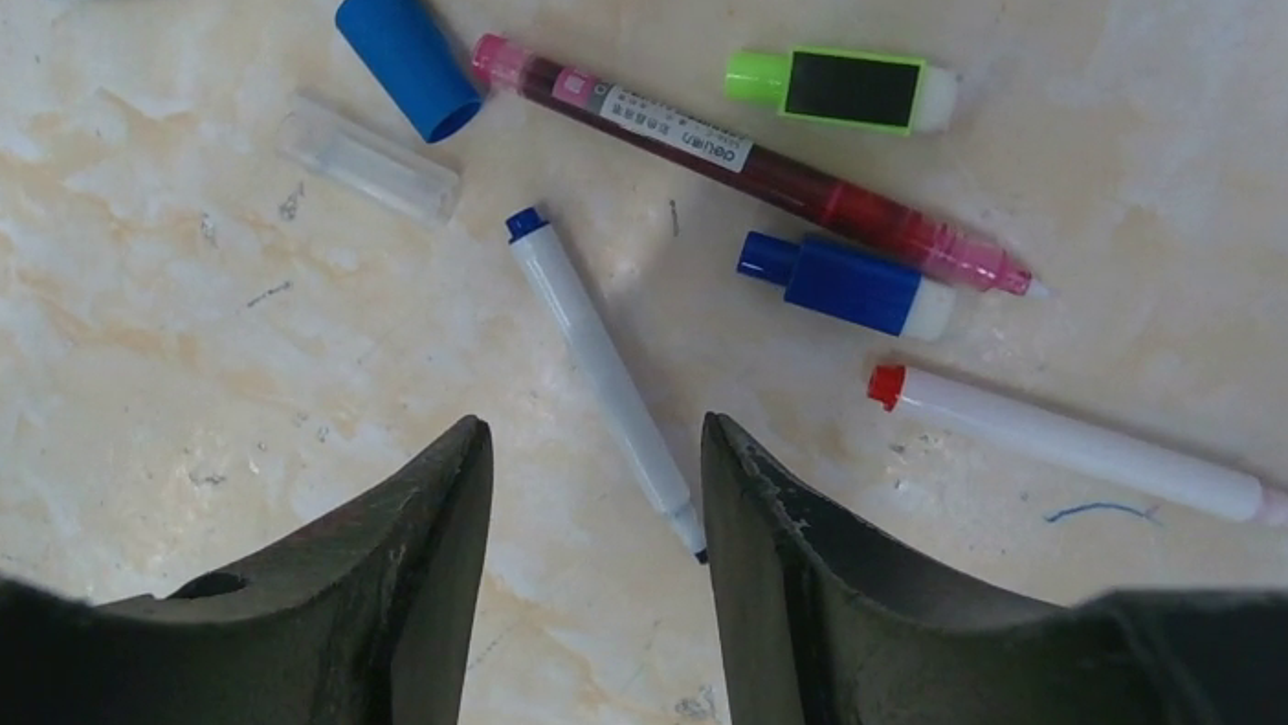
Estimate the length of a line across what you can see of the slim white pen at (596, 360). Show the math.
Physical span ~ 8.7 cm
Edge pixels: (519, 214), (702, 561)
Span in pixels = sqrt((702 - 519)**2 + (561 - 214)**2) = 392 px
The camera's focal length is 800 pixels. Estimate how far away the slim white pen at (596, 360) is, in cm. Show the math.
Depth = focal length * physical span / span in pixels = 800 * 8.7 / 392 = 17.8 cm
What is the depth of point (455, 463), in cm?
11.4
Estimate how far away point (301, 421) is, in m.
0.200
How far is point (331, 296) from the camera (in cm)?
18.9
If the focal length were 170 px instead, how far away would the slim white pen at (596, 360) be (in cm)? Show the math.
Depth = focal length * physical span / span in pixels = 170 * 8.7 / 392 = 3.8 cm
